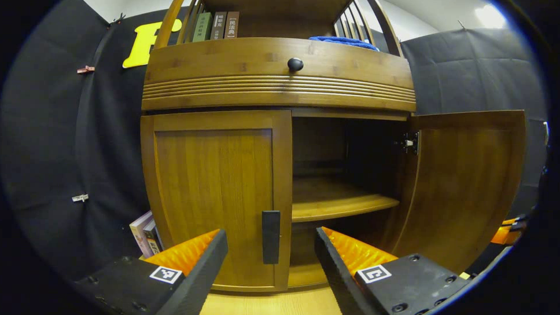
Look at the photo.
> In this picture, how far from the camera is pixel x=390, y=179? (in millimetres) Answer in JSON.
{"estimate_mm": 419}
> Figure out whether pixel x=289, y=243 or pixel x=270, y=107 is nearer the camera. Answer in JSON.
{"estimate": "pixel x=270, y=107"}
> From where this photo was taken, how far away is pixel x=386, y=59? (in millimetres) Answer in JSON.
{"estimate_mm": 290}
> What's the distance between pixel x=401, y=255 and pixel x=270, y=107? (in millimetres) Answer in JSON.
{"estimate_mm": 504}
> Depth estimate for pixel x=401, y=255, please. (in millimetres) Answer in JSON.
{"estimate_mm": 332}
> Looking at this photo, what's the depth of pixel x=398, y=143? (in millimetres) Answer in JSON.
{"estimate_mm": 381}
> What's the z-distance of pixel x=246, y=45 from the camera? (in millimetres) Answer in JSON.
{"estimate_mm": 265}
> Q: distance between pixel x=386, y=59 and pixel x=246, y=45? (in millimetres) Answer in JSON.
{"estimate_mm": 287}
